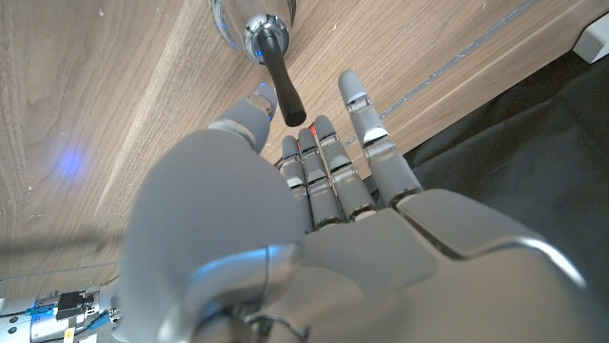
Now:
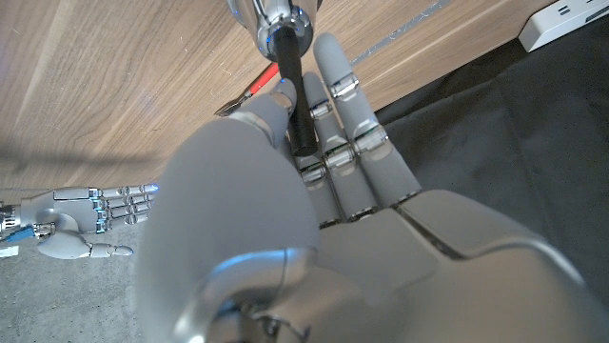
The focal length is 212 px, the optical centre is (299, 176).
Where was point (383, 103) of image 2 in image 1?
[420, 140]
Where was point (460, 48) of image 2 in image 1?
[503, 74]
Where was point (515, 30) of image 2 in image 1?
[567, 45]
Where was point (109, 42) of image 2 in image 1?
[168, 142]
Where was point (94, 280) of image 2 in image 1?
out of view
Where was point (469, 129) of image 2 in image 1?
[534, 155]
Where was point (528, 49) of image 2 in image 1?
[590, 60]
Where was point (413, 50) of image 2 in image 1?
[451, 88]
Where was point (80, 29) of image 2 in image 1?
[146, 137]
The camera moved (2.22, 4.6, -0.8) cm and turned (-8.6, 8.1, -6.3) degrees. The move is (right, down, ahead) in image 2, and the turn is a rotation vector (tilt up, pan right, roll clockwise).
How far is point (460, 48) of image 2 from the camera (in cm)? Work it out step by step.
Same point in image 1: (503, 74)
Lens distortion: small, but non-square pixels can throw off triangulation
Depth by eye ≈ 46.9 cm
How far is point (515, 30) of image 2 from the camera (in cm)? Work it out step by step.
Same point in image 1: (567, 45)
Lens distortion: small, but non-square pixels can throw off triangulation
Depth by eye ≈ 46.7 cm
